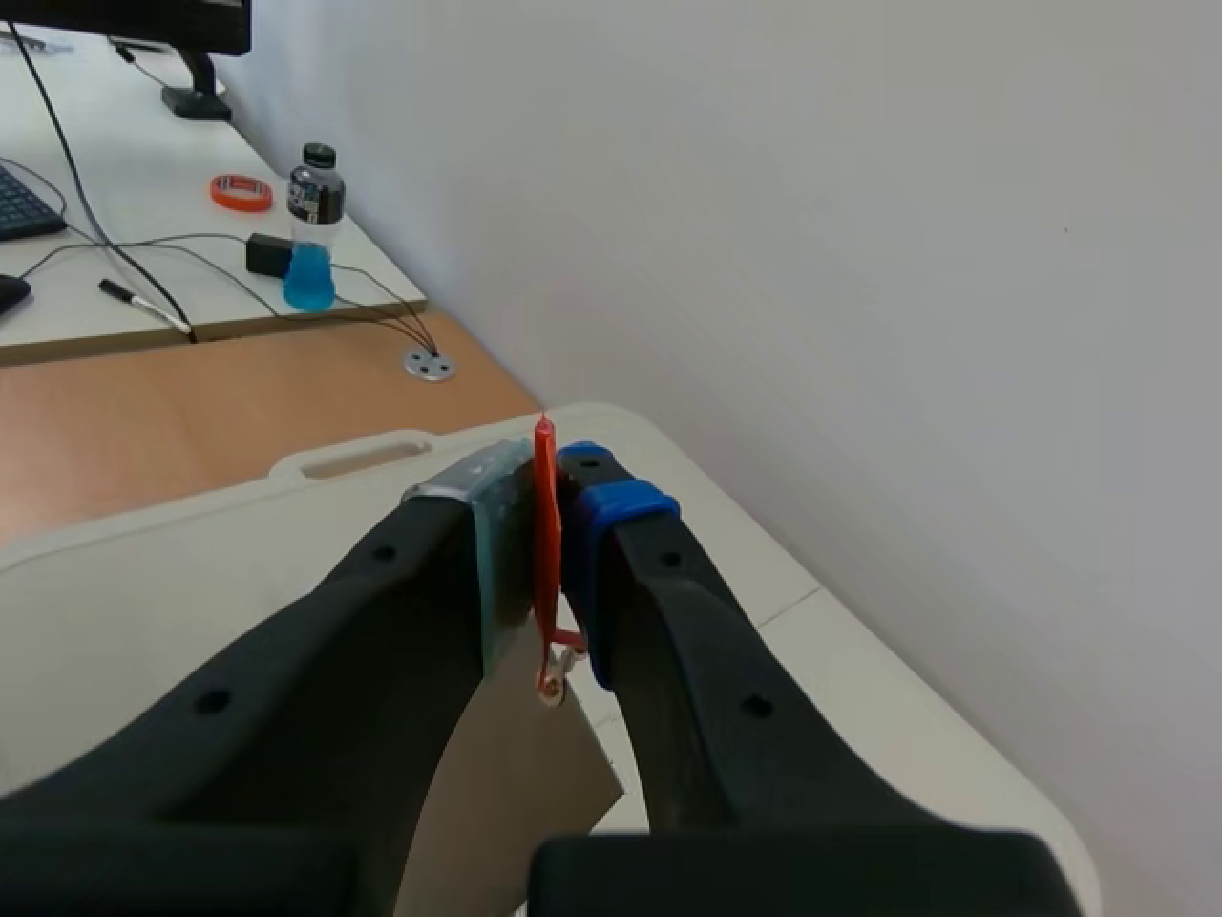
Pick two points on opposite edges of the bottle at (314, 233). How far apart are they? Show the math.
Actual size ≈ 22.6 cm
Edge pixels: (310, 310), (319, 144)
Size in the image = √((319 − 310)² + (310 − 144)²) = 166 px
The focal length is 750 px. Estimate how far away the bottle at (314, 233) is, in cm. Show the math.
Depth = focal length × actual size / size in the image = 750 × 22.6 / 166 = 102.1 cm
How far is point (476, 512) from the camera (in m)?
0.10
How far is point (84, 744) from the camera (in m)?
0.36
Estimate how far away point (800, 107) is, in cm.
67.9
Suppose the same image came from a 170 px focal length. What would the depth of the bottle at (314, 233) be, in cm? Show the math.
Depth = focal length × actual size / size in the image = 170 × 22.6 / 166 = 23.1 cm
